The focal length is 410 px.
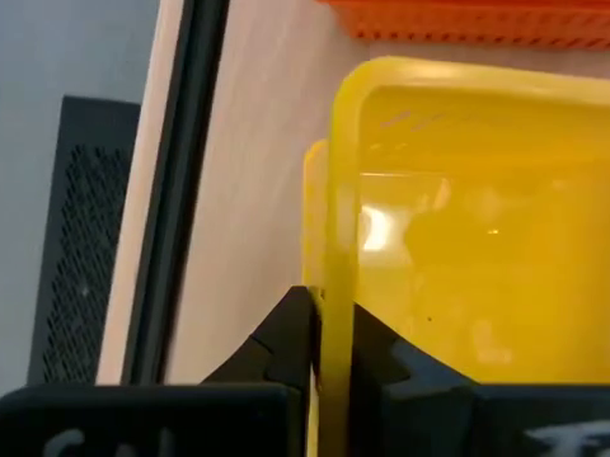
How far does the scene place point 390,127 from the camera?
0.338ft

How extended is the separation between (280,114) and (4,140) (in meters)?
1.394

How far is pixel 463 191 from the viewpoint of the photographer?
0.536 ft

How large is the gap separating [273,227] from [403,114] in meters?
0.115

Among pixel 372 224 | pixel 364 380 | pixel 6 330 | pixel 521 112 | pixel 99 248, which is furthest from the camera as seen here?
pixel 6 330

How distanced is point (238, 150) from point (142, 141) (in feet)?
0.249

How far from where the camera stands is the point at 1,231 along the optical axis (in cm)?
122.0

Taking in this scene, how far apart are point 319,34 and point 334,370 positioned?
0.172 metres

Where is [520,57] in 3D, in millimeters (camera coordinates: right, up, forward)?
(94, 75, 189)

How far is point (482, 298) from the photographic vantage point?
0.170 metres

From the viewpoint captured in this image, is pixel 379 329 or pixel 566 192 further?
pixel 566 192

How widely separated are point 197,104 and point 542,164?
0.541 feet

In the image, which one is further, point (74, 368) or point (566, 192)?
point (74, 368)

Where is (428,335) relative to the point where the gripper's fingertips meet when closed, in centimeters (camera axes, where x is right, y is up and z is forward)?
(4.8, -2.3, 5.8)

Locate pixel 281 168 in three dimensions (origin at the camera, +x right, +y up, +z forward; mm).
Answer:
(-12, 29, 197)

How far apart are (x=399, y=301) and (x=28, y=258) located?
4.539 feet

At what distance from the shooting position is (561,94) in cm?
8.2

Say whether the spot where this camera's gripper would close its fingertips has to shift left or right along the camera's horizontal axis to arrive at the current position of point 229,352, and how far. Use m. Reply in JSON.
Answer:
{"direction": "left", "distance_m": 0.040}

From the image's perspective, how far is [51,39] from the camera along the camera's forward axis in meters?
1.181

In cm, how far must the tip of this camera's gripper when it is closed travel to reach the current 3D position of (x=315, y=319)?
2.3

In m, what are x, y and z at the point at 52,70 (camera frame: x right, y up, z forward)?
(-0.764, 0.480, 1.183)

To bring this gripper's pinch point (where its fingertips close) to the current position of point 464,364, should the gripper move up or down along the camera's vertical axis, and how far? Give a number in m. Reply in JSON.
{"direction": "down", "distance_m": 0.035}

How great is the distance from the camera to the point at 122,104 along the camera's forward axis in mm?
528

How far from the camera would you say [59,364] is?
0.546m

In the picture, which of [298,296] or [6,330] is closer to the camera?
[298,296]

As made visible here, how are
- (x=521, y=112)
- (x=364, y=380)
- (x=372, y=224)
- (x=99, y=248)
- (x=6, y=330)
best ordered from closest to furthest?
(x=364, y=380)
(x=521, y=112)
(x=372, y=224)
(x=99, y=248)
(x=6, y=330)

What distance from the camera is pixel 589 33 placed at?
169 mm
